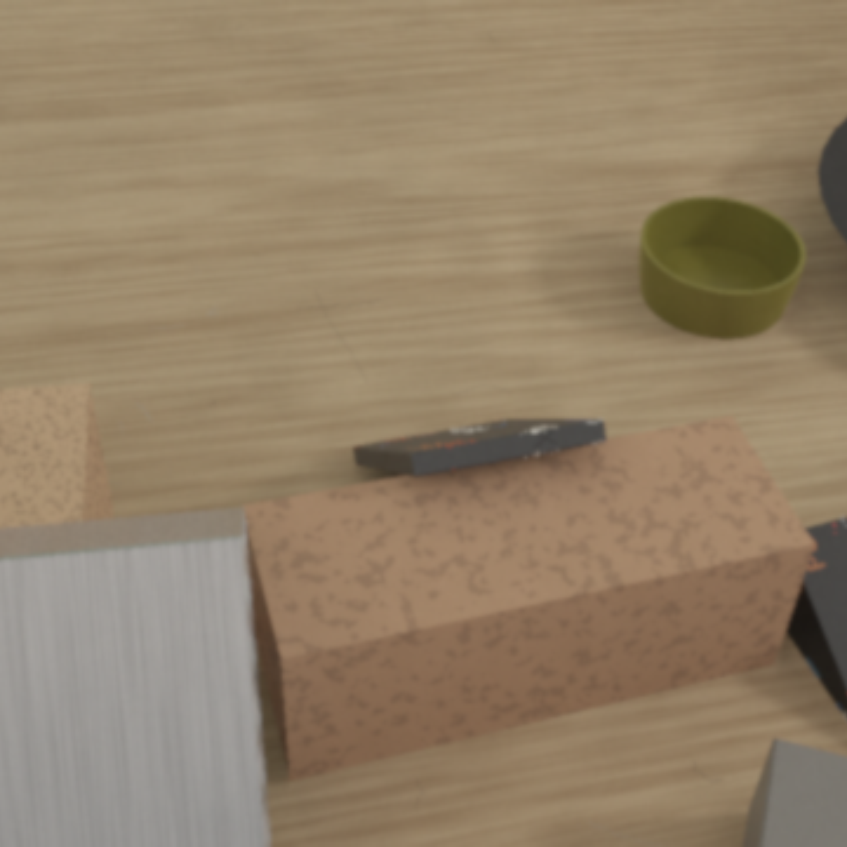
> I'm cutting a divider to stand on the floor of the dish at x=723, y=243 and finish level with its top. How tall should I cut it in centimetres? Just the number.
1.7
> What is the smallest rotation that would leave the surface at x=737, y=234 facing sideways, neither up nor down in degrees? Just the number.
8
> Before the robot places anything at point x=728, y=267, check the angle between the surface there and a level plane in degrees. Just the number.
0
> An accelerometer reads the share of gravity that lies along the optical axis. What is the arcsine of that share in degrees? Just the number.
43
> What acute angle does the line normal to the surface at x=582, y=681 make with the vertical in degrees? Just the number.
90
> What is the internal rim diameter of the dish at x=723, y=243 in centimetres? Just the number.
4.8
